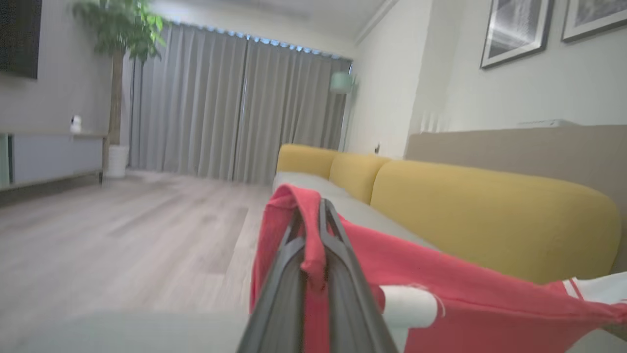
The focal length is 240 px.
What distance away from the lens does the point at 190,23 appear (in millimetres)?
3025

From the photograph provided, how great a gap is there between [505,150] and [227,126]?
3.25 m

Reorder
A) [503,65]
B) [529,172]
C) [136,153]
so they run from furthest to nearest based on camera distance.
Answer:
[136,153] → [503,65] → [529,172]

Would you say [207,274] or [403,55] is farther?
[403,55]

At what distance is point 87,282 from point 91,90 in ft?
7.88

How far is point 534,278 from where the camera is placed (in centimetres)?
64.5

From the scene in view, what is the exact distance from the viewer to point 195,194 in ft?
8.22

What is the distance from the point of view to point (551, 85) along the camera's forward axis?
3.711 ft

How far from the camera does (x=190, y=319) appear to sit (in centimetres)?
36.5

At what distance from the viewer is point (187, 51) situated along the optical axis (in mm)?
3178

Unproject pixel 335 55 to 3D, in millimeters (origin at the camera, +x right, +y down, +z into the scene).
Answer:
(320, -1956, 3512)

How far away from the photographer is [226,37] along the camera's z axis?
323.6 cm

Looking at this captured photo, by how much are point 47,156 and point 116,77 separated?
54.47 inches

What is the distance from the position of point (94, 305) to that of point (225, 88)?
3150 mm

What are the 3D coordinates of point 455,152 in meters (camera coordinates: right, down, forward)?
(0.823, -0.207, 1.379)

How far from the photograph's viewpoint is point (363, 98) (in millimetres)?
3026

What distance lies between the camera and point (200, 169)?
11.301ft

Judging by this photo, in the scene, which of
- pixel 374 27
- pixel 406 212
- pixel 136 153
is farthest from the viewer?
pixel 136 153

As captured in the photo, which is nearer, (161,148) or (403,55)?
(403,55)

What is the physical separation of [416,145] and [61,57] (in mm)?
3040

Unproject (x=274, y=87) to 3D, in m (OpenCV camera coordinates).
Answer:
(-0.561, -1.449, 3.456)

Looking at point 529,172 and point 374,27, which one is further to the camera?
point 374,27

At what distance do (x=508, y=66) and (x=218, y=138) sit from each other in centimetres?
325.4
